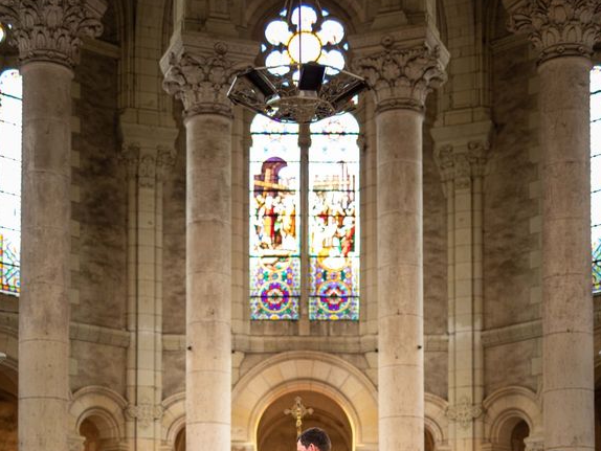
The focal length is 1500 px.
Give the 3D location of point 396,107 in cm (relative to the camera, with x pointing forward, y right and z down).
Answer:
(2161, 138, -171)

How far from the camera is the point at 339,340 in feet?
90.6

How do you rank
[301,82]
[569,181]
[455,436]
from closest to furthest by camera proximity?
[301,82]
[569,181]
[455,436]

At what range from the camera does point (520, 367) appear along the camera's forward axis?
86.6 feet

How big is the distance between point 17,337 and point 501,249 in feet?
29.0

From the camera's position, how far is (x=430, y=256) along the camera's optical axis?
91.5 feet

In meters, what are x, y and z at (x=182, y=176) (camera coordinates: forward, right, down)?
(28.28, -2.22, -0.93)

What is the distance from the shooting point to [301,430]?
2845 centimetres

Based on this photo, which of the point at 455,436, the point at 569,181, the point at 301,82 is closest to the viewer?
the point at 301,82

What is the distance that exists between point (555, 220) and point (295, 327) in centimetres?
879

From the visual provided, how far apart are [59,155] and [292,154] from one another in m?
9.17

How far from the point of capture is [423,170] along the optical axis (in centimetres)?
2830

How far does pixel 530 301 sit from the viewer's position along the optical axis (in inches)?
1050

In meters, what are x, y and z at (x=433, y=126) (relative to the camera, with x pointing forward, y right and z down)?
(28.18, 2.51, -1.87)

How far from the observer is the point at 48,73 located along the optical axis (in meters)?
20.4

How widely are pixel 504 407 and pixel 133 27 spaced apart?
389 inches

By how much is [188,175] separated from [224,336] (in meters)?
2.49

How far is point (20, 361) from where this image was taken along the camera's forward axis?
19540mm

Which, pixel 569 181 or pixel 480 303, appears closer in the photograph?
pixel 569 181

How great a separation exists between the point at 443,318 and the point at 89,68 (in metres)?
8.06

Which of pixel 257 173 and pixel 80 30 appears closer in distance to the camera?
pixel 80 30

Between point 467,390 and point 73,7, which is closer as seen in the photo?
point 73,7

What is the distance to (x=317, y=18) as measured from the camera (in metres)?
29.2
